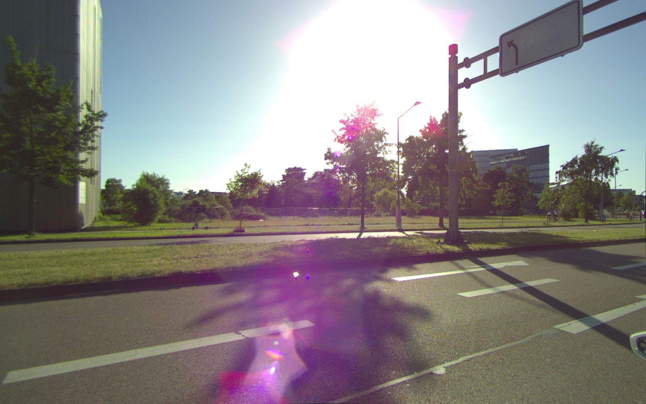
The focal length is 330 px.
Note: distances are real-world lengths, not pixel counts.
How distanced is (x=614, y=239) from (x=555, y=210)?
51496mm

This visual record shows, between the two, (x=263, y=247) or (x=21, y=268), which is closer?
(x=21, y=268)

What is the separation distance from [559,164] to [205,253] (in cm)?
5287

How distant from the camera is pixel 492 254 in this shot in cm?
1038

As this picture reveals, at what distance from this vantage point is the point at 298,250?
29.3ft

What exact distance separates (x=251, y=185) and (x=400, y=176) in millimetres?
15377

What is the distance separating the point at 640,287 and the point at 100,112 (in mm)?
22536

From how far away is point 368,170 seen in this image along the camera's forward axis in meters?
27.3

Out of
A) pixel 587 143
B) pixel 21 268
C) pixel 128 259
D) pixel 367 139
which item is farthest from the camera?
pixel 587 143

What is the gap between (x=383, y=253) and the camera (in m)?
8.93

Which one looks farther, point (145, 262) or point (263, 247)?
point (263, 247)

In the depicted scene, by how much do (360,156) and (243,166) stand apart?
8793 mm

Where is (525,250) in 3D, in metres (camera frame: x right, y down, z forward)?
(6.85, 1.51, 11.38)

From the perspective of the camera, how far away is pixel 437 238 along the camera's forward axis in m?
12.1

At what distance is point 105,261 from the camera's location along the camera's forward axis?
23.6 ft

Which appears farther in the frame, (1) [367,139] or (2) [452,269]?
(1) [367,139]

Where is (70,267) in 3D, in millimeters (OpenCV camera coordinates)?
(-4860, 1156, 6304)

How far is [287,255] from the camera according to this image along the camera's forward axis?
8105mm

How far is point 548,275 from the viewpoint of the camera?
24.1ft

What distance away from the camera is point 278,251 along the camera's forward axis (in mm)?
8604

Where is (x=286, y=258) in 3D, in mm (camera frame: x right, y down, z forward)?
(-879, 1190, 7554)

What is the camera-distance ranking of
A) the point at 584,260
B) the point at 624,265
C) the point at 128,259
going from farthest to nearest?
1. the point at 584,260
2. the point at 624,265
3. the point at 128,259

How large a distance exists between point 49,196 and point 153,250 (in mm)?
20174
